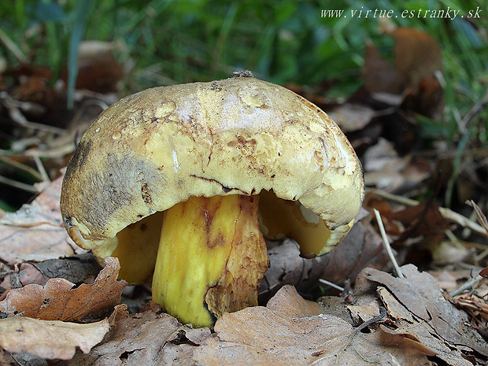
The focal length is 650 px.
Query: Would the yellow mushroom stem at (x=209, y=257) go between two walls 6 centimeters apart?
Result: yep
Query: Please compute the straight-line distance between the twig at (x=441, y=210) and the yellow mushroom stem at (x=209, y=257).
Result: 12.8 centimeters
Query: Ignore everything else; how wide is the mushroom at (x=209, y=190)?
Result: 9.0 centimeters
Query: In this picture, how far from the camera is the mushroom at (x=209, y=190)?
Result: 18.3 centimeters
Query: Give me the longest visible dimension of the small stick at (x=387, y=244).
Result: 2.8 centimeters
